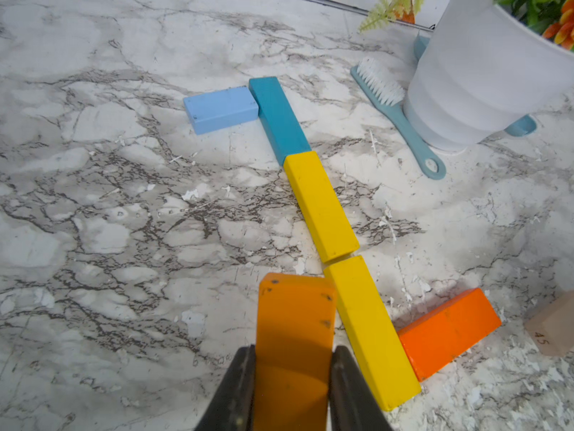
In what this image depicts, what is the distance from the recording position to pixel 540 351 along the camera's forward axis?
20.1 cm

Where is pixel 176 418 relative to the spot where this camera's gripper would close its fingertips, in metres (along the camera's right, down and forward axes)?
(-0.064, 0.057, 0.042)

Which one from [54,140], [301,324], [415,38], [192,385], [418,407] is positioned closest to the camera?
[301,324]

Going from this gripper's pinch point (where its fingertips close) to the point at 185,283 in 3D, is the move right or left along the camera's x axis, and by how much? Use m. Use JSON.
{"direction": "left", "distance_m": 0.070}

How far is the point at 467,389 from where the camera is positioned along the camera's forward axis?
0.580 feet

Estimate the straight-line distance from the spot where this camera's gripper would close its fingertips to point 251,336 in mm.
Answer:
75

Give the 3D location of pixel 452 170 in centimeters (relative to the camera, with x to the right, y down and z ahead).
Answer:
(18.4, -4.7, 26.9)

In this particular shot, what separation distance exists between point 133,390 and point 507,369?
27.0 centimetres

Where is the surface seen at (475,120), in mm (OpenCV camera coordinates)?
(176, -82, 226)

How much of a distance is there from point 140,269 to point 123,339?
1.60 inches

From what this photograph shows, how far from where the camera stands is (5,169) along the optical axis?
17.2cm

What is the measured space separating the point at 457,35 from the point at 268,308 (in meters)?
0.25

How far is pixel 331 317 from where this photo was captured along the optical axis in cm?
7.7

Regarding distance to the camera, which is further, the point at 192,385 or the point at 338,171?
the point at 338,171

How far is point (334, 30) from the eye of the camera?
333 mm

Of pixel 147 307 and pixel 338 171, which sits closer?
pixel 147 307

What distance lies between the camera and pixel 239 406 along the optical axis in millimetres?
64

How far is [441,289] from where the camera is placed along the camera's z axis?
206 millimetres

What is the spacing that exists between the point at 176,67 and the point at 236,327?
0.784 ft

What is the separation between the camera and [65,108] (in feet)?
0.66

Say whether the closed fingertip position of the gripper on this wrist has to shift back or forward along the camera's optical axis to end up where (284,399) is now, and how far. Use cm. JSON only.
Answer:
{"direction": "back", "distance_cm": 1.8}

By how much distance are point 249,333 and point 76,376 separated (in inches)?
3.86

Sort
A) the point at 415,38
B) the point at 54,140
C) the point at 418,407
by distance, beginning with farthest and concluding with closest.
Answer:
1. the point at 415,38
2. the point at 54,140
3. the point at 418,407

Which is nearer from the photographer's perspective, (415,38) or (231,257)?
(231,257)

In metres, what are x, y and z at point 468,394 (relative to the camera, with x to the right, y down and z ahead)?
(0.134, 0.123, 0.175)

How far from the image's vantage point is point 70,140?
0.628 ft
